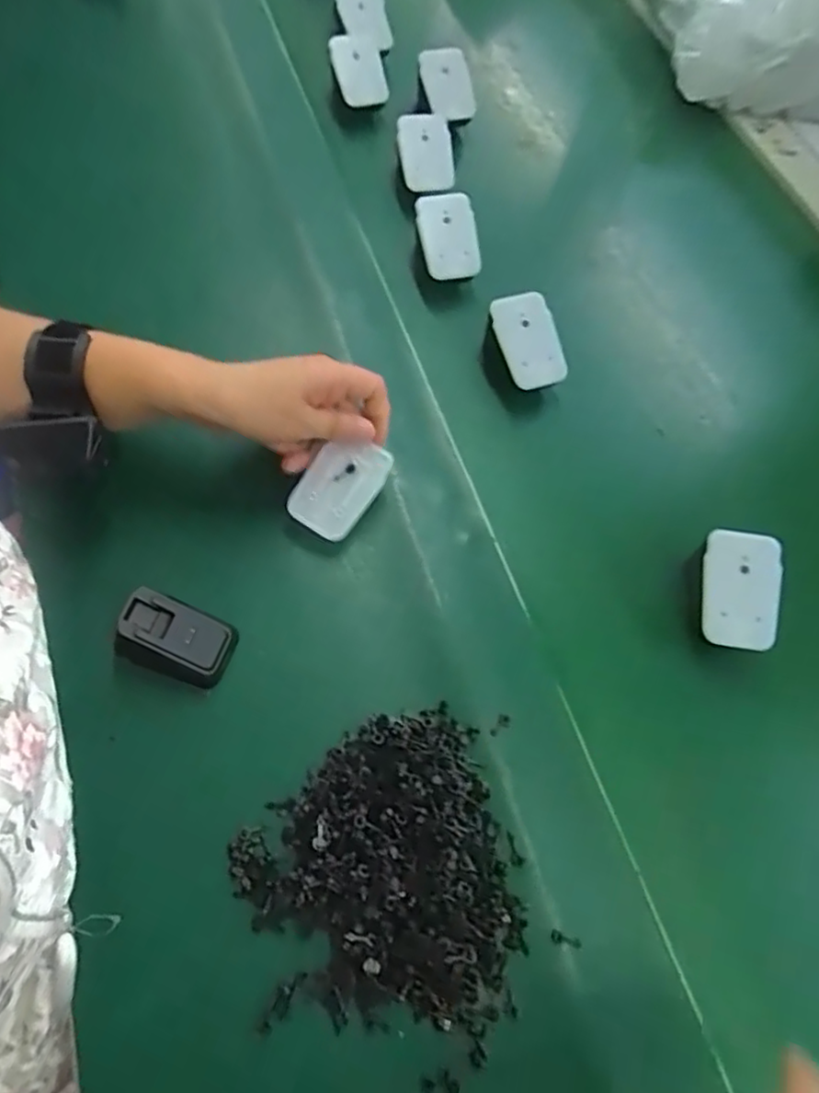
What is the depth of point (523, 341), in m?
0.479
